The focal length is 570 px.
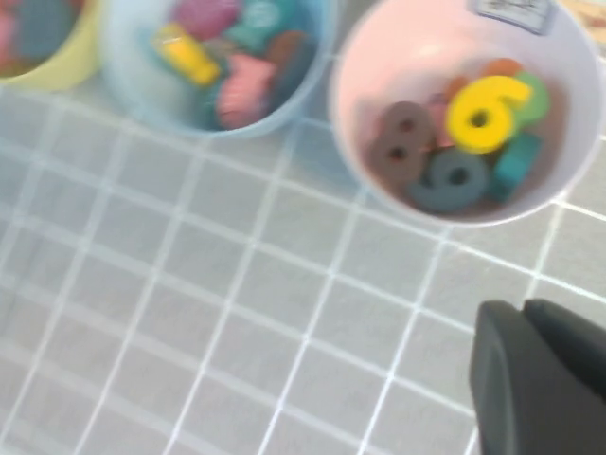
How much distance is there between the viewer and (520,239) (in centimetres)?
29.3

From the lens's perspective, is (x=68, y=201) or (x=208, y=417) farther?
(x=68, y=201)

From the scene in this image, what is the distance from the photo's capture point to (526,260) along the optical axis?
0.291m

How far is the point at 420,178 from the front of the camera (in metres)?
0.281

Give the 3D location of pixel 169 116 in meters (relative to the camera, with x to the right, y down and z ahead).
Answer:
(-0.066, -0.062, 0.299)

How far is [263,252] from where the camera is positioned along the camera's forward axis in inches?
12.37

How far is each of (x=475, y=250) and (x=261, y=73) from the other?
0.468ft

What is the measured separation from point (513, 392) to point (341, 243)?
226mm

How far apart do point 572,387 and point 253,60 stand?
0.249 metres

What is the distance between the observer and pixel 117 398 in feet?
1.053

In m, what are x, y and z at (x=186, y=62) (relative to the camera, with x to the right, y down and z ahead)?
(-0.054, -0.086, 0.286)

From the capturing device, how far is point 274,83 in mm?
291

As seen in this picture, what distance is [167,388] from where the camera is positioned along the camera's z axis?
1.037ft

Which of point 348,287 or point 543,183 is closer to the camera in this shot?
point 543,183

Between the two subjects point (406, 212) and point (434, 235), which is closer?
point (406, 212)

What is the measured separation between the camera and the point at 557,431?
68mm

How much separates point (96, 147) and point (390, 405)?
0.223 meters
